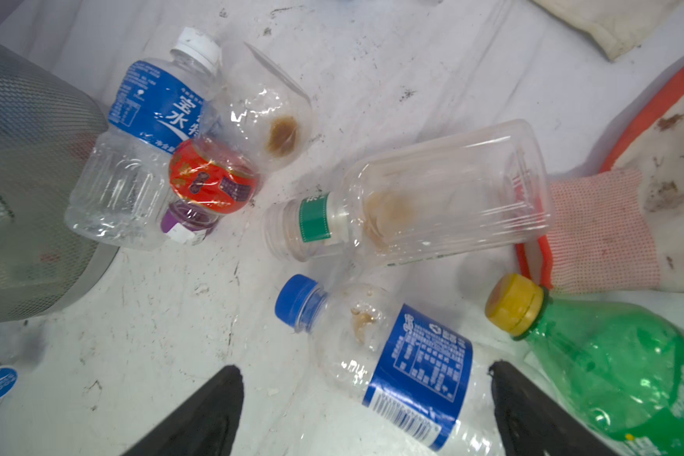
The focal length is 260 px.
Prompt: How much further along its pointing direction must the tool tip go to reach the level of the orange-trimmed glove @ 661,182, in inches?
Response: 3.3 inches

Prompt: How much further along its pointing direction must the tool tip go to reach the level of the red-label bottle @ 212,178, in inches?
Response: 4.5 inches

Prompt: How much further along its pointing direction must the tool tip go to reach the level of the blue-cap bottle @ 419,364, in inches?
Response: 1.0 inches

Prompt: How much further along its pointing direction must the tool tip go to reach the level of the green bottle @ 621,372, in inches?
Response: 0.6 inches

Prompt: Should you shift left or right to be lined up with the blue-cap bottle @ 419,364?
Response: Right

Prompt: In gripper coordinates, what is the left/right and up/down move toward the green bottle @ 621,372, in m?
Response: Right: 0.116 meters, then down: 0.020 meters

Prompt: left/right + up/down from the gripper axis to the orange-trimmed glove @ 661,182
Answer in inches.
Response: Right: 6.9 inches, then up: 1.6 inches

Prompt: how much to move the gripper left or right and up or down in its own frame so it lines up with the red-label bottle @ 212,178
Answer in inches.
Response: Left: 4.0 inches, then up: 1.3 inches

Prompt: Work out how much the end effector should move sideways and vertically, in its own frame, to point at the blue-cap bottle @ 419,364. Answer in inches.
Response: Right: 1.1 inches, then down: 1.1 inches

